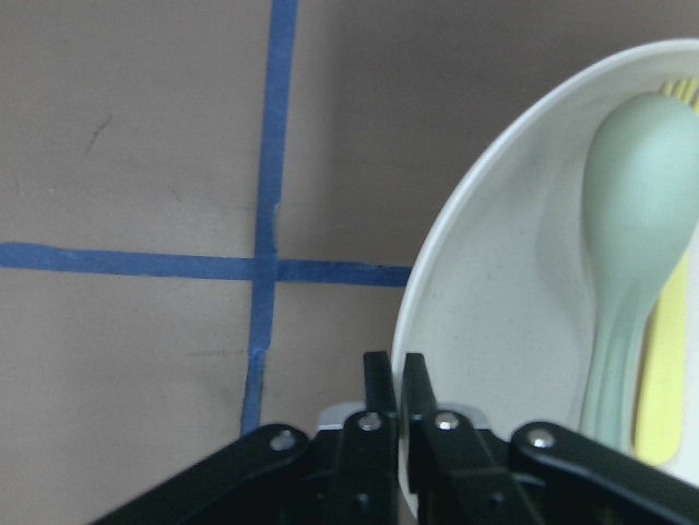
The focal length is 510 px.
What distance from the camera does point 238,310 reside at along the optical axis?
22.6cm

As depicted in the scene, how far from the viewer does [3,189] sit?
0.202m

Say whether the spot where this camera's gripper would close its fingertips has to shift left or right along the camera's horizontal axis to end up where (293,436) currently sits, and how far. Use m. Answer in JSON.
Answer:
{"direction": "left", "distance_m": 0.025}

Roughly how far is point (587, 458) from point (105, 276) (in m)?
0.193

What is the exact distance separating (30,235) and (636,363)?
0.243 m

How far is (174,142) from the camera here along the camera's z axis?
0.208 meters

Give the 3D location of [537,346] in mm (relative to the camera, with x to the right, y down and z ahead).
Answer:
(64, 31, 183)

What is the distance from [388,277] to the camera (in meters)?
0.233

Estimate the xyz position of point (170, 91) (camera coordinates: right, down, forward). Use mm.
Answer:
(-75, -68, 204)

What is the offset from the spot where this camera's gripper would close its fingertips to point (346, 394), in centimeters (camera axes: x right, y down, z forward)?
(-1.7, 2.5, 8.3)

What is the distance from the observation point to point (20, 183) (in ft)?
0.665

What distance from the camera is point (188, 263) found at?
0.219 meters

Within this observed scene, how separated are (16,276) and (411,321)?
168 millimetres

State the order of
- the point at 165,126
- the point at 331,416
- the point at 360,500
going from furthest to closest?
1. the point at 165,126
2. the point at 331,416
3. the point at 360,500

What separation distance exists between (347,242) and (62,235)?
11.8 cm

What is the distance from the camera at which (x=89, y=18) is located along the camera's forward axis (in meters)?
0.195

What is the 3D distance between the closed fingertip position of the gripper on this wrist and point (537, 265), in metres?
0.064

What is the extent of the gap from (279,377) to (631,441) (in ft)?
0.485

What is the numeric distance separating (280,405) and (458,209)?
5.41 inches

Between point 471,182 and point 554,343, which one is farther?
point 554,343

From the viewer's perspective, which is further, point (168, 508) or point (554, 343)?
point (554, 343)

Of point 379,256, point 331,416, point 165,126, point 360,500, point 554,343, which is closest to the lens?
point 360,500

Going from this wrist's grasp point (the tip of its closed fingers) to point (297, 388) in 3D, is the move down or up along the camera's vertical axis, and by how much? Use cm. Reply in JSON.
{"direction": "down", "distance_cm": 2.1}

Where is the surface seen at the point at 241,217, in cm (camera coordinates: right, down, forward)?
(-5.0, -1.9, 21.8)

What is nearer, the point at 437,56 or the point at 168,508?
the point at 168,508

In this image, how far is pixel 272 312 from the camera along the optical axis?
0.751ft

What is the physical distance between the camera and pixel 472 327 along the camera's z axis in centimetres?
17.0
